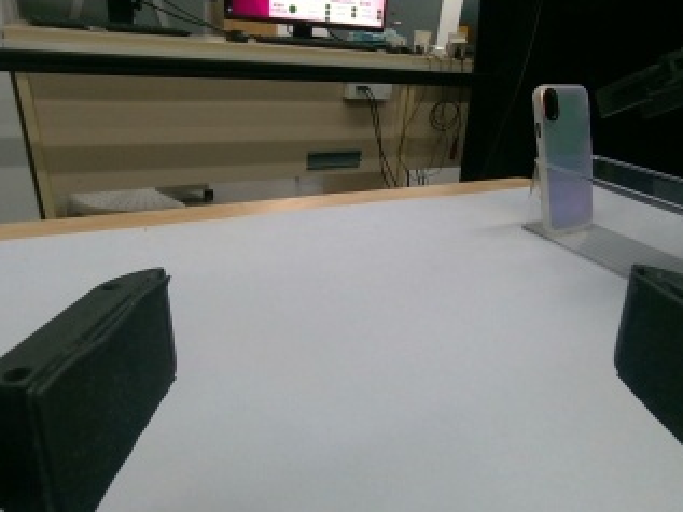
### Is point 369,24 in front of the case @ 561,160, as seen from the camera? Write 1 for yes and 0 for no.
0

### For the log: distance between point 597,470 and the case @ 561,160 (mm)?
332

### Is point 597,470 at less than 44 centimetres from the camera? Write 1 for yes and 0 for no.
1

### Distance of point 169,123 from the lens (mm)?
1367

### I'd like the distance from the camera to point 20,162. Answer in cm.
121.3

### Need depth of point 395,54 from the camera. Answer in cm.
151.9

